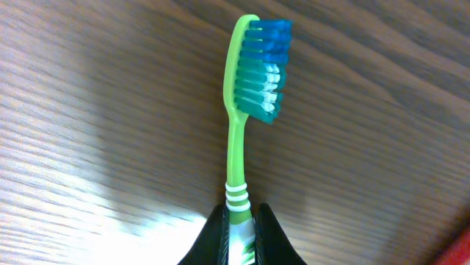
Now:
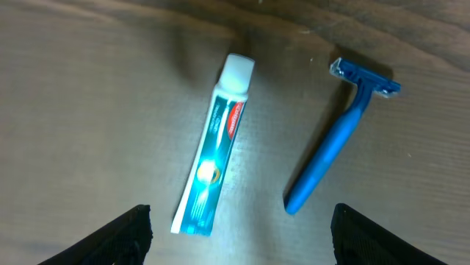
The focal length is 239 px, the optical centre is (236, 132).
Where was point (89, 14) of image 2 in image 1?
[367, 82]
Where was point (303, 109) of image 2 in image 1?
out of view
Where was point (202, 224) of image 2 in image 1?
out of view
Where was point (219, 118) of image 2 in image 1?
out of view
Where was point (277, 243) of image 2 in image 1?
out of view
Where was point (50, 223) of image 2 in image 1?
out of view
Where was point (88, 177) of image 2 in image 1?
out of view
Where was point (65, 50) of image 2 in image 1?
[303, 124]
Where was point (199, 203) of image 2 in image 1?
out of view
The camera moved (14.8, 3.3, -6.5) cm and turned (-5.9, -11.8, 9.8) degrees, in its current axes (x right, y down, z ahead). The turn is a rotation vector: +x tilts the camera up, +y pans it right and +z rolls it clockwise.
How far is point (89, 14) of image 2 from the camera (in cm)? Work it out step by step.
In image 1: (367, 82)
Lens distortion: small
With the camera's turn undone = (367, 82) rotated by (5.9, 11.8, -9.8) degrees = (431, 15)
Shift in x = 431 − 89 = 342 px
Pixels from centre = 431 − 236 = 195 px
Depth = (focal length × move right − pixels from centre × move ahead) ÷ shift = (239 × 14.8 − 195 × (-6.5)) ÷ 342 = (3537.2 − (-1267.5)) ÷ 342 = 4804.7 ÷ 342 = 14.0 cm
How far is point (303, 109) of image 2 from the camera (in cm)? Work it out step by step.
In image 1: out of view, so can't triangulate
Depth by eye ≈ 15.8 cm
